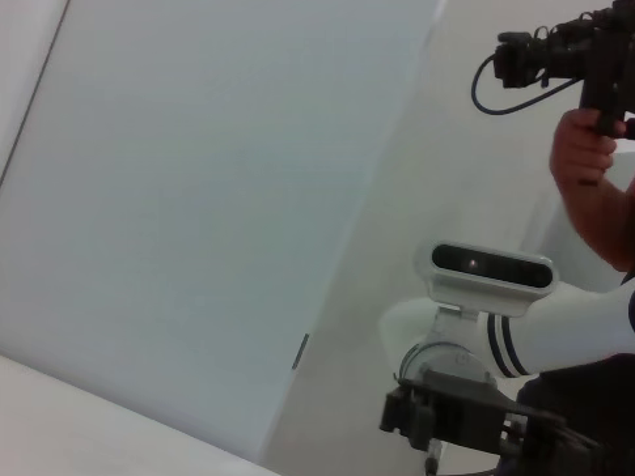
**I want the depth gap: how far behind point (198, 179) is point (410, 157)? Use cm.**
111.1

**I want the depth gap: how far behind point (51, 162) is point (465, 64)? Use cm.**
114.0

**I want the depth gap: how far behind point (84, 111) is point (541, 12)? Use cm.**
115.3

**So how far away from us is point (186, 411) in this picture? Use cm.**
90.1

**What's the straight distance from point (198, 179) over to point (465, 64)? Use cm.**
130.3

